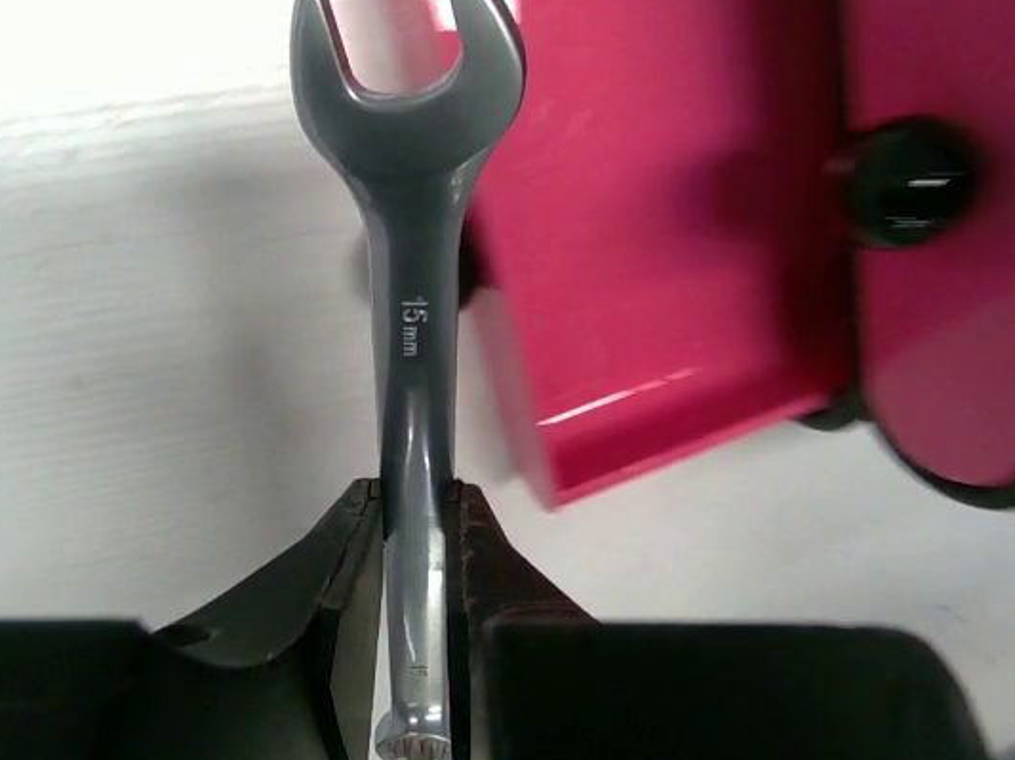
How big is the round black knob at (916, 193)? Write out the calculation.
True size ≈ 2.7 cm
Endpoints: (893, 124), (930, 236)
Size in pixels = sqrt((930 - 893)^2 + (236 - 124)^2) = 118 px
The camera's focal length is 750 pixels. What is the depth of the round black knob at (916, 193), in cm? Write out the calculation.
Depth = focal length * true size / size in pixels = 750 * 2.7 / 118 = 17.2 cm
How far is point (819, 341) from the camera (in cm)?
27.2
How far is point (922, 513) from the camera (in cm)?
36.4
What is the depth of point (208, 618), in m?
0.080
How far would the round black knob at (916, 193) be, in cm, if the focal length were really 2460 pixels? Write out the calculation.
Depth = focal length * true size / size in pixels = 2460 * 2.7 / 118 = 56.3 cm
